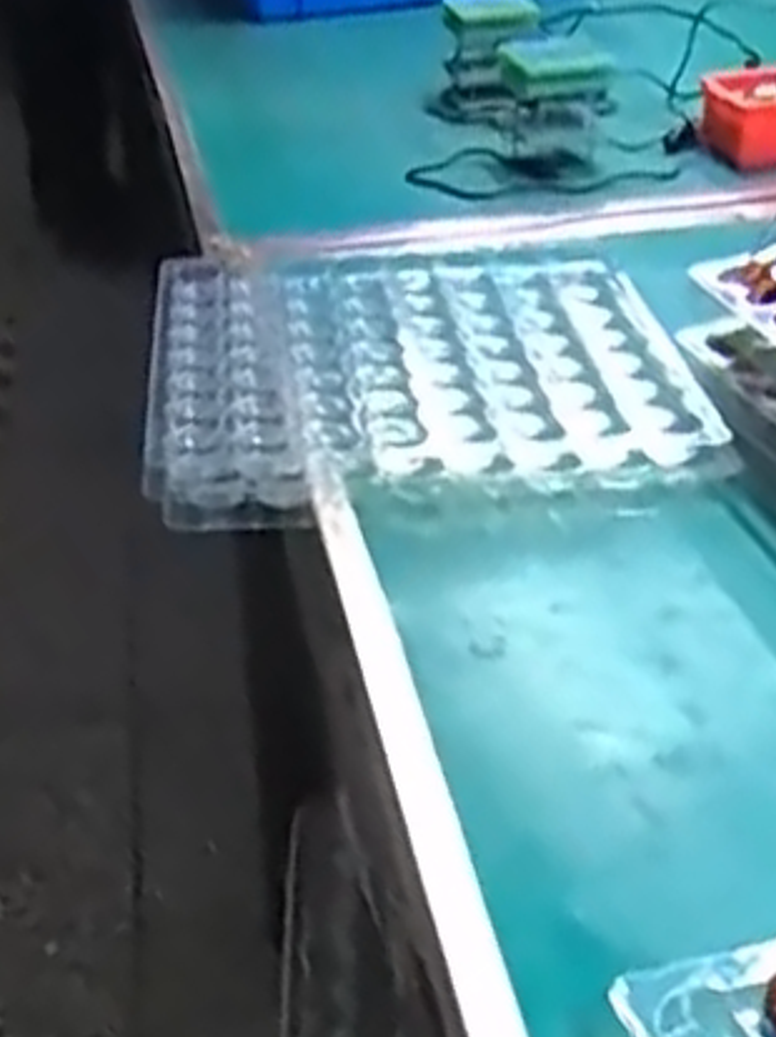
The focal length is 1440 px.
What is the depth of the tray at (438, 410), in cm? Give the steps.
Edges: (144, 421), (724, 421)
True size ≈ 33.9 cm
Apparent size = 724 − 144 = 580 px
Depth = focal length × true size ÷ apparent size = 1440 × 33.9 ÷ 580 = 84.2 cm
